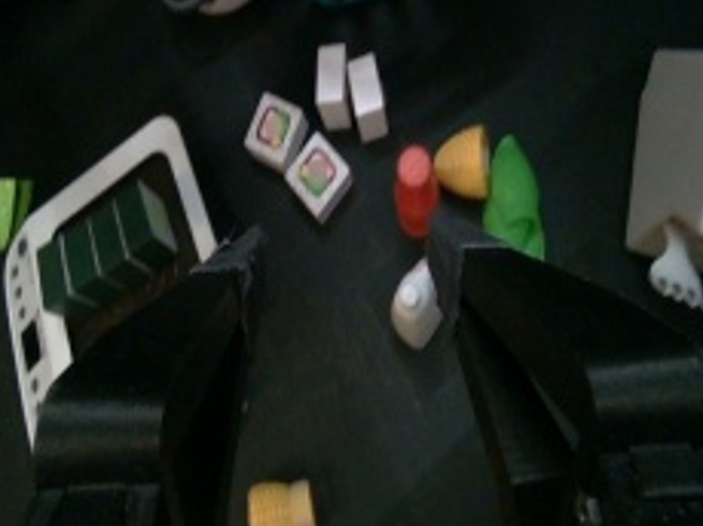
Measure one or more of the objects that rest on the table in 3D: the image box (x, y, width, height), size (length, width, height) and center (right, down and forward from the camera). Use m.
- white toy block: [348, 52, 40, 92]; [0.039, 0.023, 0.037]; [0.013, -0.108, 0.372] m
- white toy block: [315, 43, 37, 89]; [0.066, 0.024, 0.036]; [-0.013, -0.130, 0.382] m

